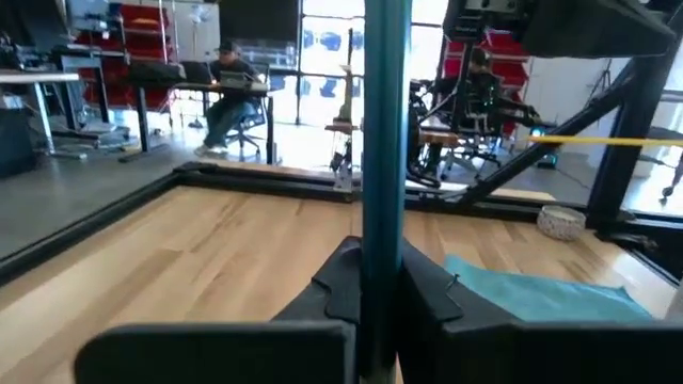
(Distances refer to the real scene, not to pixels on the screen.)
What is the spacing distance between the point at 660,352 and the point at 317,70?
428.7 cm

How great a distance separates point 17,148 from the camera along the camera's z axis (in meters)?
3.219

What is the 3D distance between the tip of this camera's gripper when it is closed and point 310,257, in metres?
0.339

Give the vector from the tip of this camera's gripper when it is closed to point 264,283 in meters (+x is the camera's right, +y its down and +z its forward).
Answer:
(-0.098, 0.078, 0.271)

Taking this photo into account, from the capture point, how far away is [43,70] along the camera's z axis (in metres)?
3.441

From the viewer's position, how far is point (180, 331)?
0.034 m

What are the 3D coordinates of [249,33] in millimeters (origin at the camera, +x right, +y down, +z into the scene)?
(-1066, -1811, 3862)

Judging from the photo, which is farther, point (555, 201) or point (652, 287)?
point (555, 201)

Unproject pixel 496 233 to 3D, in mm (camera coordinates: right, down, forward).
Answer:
(240, 60, 541)

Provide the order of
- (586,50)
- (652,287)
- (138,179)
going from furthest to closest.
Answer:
(138,179)
(652,287)
(586,50)

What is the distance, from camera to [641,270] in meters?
0.460

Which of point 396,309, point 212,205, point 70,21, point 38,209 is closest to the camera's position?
point 396,309

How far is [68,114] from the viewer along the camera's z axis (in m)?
3.972

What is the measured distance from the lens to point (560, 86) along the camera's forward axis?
390.8cm

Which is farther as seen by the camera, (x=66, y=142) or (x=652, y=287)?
(x=66, y=142)

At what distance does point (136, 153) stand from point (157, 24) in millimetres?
1555

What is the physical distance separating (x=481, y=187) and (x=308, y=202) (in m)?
0.301

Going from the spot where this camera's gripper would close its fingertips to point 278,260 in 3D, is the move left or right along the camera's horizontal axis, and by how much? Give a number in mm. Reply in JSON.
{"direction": "left", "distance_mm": 91}

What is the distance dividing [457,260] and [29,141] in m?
4.351

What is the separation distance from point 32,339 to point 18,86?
14.535ft

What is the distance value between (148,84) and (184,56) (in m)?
0.791

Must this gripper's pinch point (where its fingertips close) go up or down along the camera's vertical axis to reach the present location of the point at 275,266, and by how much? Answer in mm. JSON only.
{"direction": "down", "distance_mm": 67}

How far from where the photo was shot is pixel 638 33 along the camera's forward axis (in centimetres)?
20.5

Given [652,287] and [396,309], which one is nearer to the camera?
[396,309]

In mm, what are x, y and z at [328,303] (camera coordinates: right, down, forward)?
(-3, 20, 64)

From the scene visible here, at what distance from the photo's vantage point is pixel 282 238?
480 mm

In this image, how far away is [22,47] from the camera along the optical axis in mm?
3492
